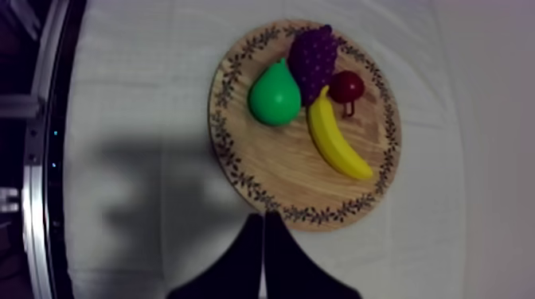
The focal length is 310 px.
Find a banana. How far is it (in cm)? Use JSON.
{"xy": [334, 138], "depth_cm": 39.7}
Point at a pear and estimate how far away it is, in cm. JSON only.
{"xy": [275, 96], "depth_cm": 36.2}
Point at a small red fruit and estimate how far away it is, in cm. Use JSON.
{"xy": [348, 87], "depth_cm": 41.9}
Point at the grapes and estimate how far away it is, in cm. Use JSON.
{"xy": [314, 56], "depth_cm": 39.2}
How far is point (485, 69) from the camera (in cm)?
50.9
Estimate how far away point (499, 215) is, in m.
0.483
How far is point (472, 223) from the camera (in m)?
0.534
